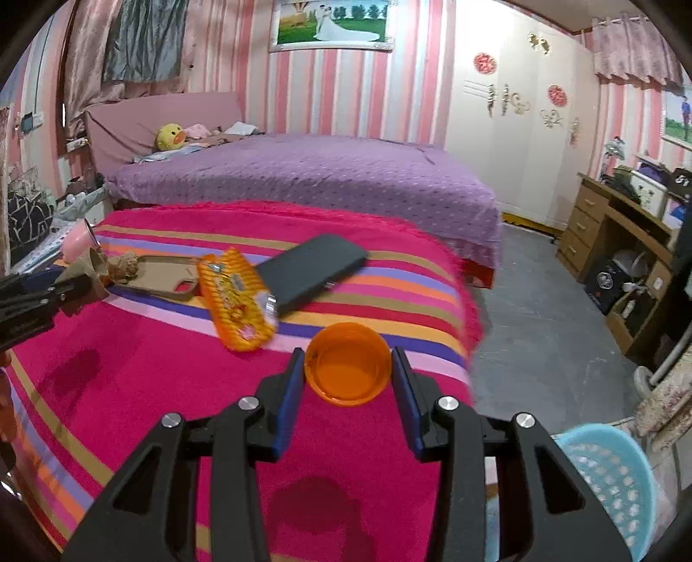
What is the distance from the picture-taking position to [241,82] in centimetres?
224.7

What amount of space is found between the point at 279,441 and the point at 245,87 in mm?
3405

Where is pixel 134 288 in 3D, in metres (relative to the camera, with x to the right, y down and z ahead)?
(-0.271, 0.005, 0.261)

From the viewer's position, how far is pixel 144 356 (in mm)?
193

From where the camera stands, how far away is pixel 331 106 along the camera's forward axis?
7.754 ft

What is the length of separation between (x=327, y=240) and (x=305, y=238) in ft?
0.135

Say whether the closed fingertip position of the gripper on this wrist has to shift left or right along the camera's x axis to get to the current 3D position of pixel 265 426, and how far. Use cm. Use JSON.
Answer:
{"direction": "left", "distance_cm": 2.5}

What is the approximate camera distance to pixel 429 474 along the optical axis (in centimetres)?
14.0

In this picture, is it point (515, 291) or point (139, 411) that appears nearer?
point (139, 411)

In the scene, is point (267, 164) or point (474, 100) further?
point (474, 100)

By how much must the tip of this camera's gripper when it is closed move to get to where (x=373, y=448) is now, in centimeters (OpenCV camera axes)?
(1.7, 7.5, 2.7)

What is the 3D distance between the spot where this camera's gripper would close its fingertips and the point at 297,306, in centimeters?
14.3

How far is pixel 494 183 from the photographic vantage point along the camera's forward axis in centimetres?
198.0

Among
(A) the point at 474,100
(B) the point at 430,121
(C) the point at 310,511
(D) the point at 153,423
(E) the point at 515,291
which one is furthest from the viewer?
(B) the point at 430,121

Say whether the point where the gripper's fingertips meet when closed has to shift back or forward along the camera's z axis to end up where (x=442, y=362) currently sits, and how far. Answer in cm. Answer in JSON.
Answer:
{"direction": "forward", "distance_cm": 9.3}

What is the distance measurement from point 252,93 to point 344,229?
305.9 cm

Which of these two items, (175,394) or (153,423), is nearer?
(153,423)

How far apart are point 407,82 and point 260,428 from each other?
9.746 ft

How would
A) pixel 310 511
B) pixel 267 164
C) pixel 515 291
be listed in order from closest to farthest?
pixel 310 511 → pixel 267 164 → pixel 515 291

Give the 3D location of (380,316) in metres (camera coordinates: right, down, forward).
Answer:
(0.033, 0.032, 0.260)

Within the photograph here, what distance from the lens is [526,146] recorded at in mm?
1706

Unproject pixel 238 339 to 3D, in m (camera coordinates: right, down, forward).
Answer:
(-0.098, 0.049, 0.222)

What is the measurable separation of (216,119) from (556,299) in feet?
10.495

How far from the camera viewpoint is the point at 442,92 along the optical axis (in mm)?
2064

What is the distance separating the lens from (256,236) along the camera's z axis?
368mm

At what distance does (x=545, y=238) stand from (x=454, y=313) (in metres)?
2.446

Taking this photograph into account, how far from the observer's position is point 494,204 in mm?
850
